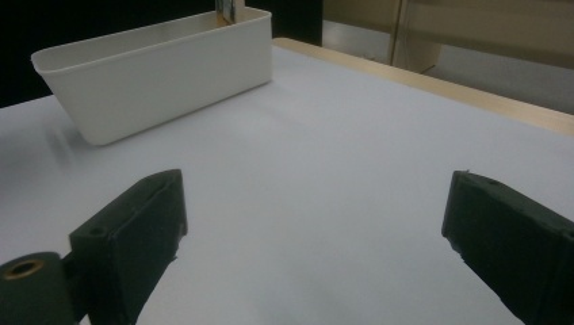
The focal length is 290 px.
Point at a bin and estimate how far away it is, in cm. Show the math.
Position in the image: (155, 75)
Edge pixels: (58, 101), (271, 47)
Size in pixels = √((271 - 58)² + (101 - 47)²) = 220 px
Physical size ≈ 26.0 cm
Distance = focal length · physical size / size in pixels = 290 · 26.0 / 220 = 34.3 cm
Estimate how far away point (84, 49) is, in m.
0.36
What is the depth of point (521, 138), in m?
0.30
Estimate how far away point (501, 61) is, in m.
2.13
